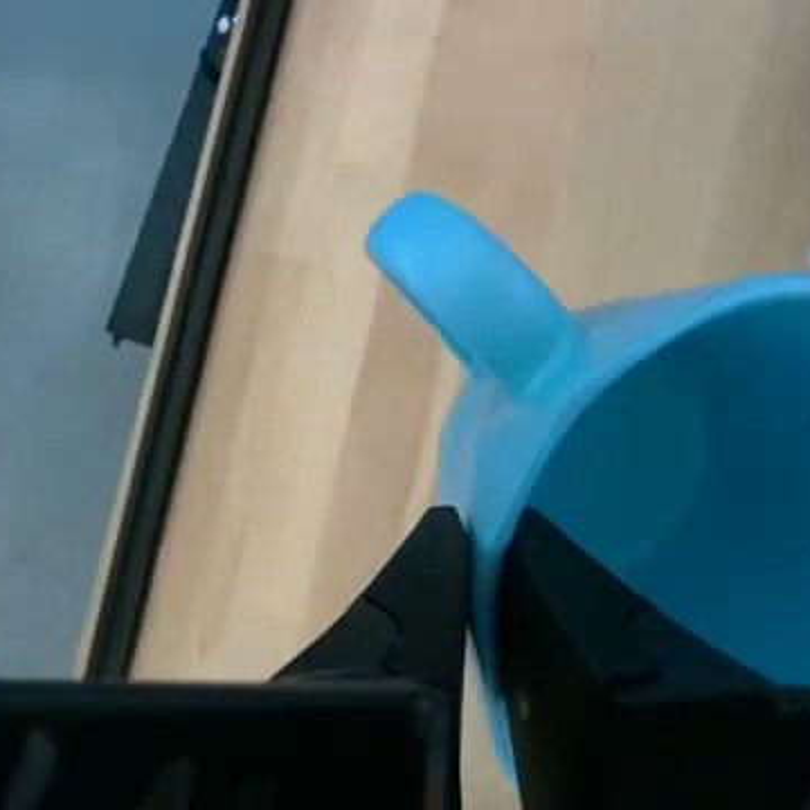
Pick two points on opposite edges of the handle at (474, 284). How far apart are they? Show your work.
Actual span ~ 1.5 cm
Endpoints: (431, 323), (511, 252)
Apparent span = sqrt((511 - 431)**2 + (323 - 252)**2) = 107 px
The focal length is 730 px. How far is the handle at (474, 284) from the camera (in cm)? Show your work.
Distance = focal length * actual span / apparent span = 730 * 1.5 / 107 = 10.2 cm
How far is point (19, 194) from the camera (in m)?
1.503
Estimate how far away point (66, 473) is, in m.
1.436
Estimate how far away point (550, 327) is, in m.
0.102
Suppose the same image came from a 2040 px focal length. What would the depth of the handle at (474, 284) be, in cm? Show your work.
Distance = focal length * actual span / apparent span = 2040 * 1.5 / 107 = 28.6 cm
